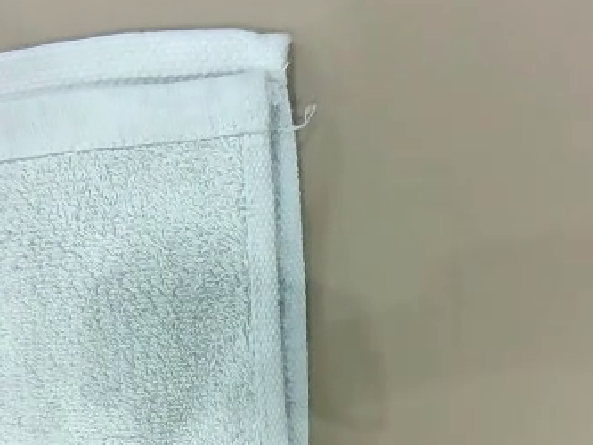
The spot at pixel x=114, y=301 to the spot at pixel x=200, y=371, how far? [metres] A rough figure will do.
0.03 metres
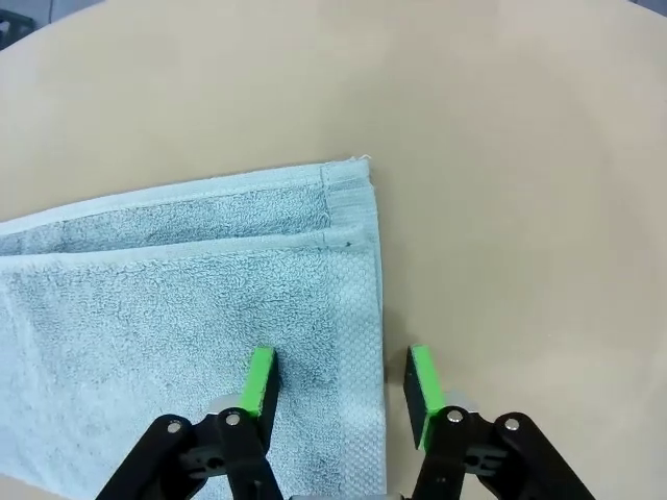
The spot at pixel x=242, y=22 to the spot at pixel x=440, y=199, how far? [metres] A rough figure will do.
0.11 metres
